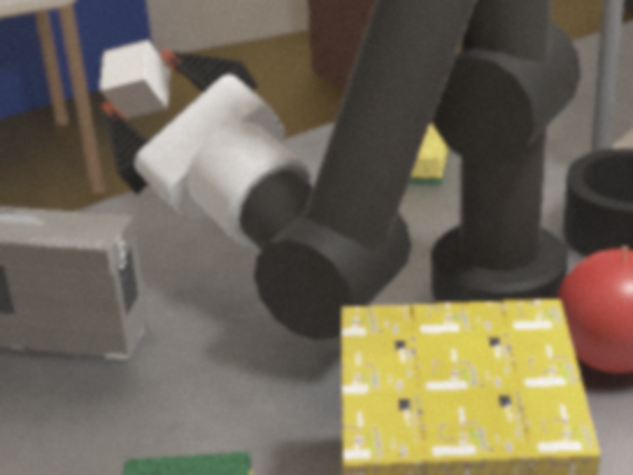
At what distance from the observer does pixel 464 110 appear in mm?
786

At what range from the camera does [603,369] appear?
78.6 centimetres

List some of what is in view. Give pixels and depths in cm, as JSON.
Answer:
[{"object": "box", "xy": [464, 452], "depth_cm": 59.8}, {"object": "cube", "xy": [136, 80], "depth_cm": 95.0}]

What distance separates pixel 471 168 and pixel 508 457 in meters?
0.27

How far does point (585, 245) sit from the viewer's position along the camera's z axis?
91.8 centimetres

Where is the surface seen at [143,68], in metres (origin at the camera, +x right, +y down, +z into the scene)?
(-0.128, -0.124, 0.954)

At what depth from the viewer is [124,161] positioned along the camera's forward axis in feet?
3.02

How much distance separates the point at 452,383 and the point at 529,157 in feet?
0.71

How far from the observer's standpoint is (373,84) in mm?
755

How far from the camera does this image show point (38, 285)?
82.5cm

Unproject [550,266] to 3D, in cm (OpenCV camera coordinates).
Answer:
(16.0, 2.0, 85.0)

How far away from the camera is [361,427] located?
0.62m

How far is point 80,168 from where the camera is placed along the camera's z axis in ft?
9.64
